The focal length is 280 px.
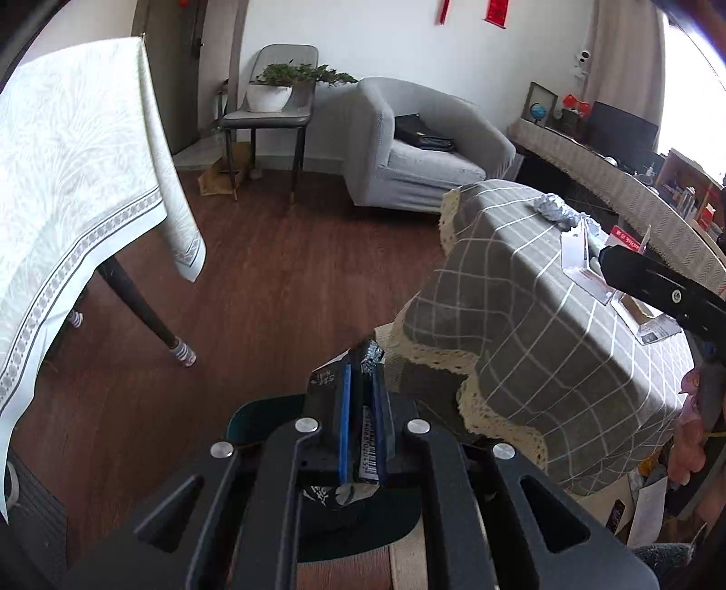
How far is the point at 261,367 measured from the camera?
2.202ft

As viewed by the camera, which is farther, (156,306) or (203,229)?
(203,229)

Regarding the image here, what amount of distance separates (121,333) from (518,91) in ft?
7.748

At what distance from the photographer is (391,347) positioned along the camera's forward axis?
432 millimetres

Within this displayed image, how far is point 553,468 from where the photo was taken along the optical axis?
19.4 cm

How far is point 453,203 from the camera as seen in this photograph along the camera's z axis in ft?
1.311

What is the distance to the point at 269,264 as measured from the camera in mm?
952

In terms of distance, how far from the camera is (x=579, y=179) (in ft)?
3.085

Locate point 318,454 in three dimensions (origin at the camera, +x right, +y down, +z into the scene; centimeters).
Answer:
(-1.2, 4.3, 7.0)

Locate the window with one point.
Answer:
[694,91]

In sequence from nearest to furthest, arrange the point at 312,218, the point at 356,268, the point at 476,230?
the point at 476,230 < the point at 356,268 < the point at 312,218

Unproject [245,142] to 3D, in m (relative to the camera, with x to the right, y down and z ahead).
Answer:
(-0.686, -0.945, 1.371)

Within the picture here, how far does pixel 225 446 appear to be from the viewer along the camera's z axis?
6.3 cm

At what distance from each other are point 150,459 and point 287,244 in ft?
2.874

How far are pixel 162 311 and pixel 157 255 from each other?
0.331 meters

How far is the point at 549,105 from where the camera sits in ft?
3.946

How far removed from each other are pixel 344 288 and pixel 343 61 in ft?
4.283
